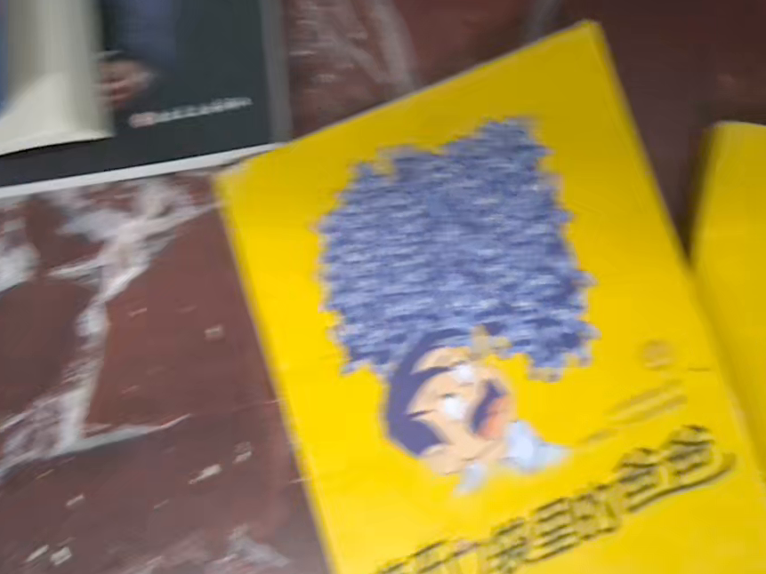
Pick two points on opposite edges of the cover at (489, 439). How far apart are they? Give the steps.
Physical size: about 14.4 cm
Endpoints: (312, 498), (717, 365)
Size in pixels = sqrt((717 - 312)^2 + (498 - 365)^2) = 426 px
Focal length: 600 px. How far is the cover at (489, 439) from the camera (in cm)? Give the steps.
Distance = focal length * physical size / size in pixels = 600 * 14.4 / 426 = 20.3 cm
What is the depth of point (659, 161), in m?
0.22
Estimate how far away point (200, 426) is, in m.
0.24
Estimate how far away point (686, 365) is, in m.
0.20
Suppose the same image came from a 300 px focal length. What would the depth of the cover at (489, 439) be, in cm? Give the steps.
Distance = focal length * physical size / size in pixels = 300 * 14.4 / 426 = 10.1 cm
